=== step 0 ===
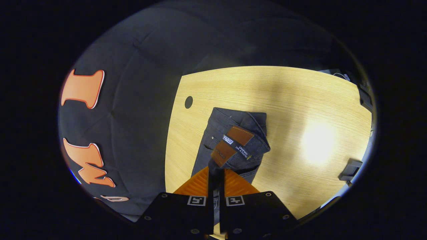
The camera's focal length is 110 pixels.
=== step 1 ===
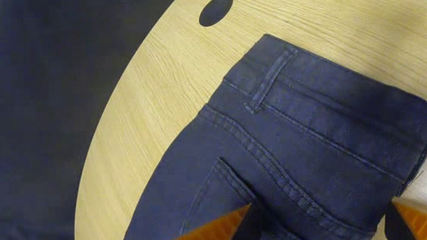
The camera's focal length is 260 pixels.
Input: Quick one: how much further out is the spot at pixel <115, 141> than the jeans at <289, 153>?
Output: by 0.256 metres
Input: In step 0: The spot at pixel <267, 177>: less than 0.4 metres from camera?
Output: yes
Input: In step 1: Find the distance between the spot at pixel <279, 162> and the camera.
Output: The camera is 0.170 metres from the spot at pixel <279, 162>.
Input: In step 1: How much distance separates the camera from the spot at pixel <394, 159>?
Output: Close to 0.121 metres.
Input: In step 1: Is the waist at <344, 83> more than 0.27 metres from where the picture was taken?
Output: no
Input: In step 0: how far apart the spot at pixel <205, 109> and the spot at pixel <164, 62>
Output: Around 0.357 metres, point to point.
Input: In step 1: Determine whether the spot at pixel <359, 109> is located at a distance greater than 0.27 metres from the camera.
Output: no
